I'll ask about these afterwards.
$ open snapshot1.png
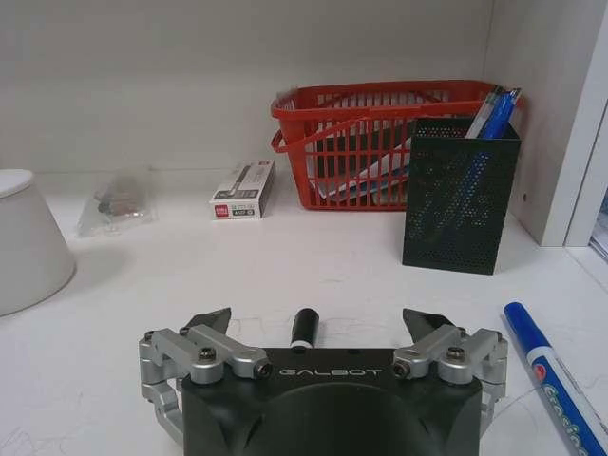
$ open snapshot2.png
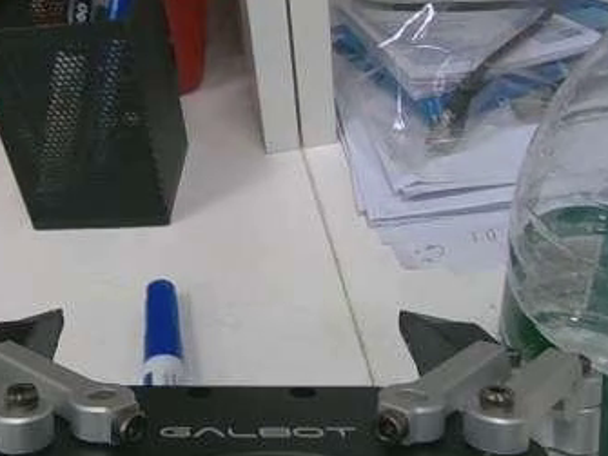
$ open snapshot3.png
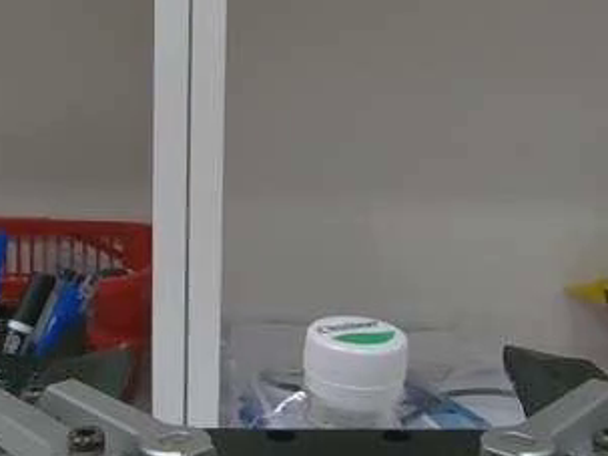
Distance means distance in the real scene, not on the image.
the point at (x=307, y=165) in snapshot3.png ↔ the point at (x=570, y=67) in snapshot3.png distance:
0.244 m
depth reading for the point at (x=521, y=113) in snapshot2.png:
0.364 m
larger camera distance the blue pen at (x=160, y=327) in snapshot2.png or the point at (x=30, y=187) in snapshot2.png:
the point at (x=30, y=187) in snapshot2.png
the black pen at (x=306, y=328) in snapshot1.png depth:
0.236 m
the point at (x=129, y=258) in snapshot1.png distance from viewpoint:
0.359 m
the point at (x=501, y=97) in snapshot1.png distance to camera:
0.289 m
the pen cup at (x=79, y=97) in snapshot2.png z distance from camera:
0.296 m
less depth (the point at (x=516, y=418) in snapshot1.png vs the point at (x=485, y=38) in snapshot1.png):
the point at (x=516, y=418) in snapshot1.png
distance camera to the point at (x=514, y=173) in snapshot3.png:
0.698 m
